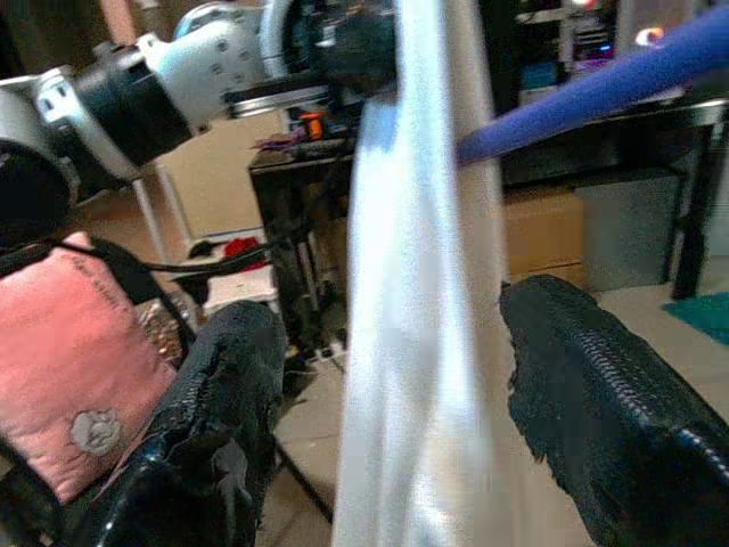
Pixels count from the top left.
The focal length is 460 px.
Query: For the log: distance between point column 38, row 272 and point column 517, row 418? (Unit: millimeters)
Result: 920
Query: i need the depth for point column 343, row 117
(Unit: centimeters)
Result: 21.6
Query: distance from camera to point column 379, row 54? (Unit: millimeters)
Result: 147
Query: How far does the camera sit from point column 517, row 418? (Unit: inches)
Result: 3.6
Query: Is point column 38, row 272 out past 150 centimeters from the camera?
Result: Nope.
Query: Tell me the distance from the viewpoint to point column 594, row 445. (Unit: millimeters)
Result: 66
